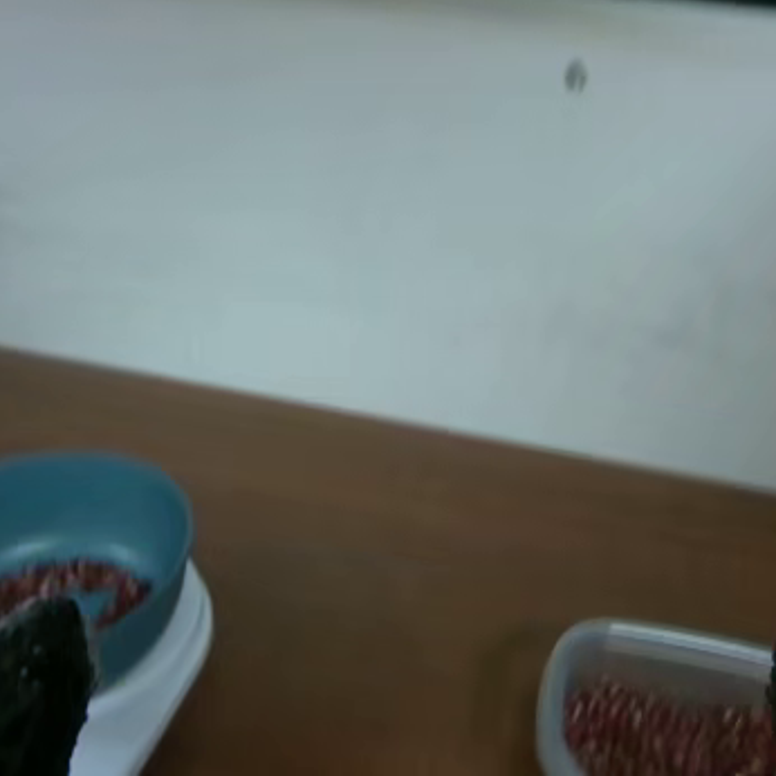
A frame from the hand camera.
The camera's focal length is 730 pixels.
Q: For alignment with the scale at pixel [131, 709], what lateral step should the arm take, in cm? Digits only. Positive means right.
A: -16.7
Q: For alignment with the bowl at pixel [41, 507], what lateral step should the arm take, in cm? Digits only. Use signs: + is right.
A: -25.1
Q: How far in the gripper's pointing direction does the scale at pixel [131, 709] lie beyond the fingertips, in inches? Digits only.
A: 8.0
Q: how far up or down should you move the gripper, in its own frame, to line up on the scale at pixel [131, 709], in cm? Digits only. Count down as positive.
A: 25.4
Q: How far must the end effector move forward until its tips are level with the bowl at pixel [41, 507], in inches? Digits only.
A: 11.8
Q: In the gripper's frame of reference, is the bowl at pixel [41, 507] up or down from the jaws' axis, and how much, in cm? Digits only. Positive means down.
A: 19.3
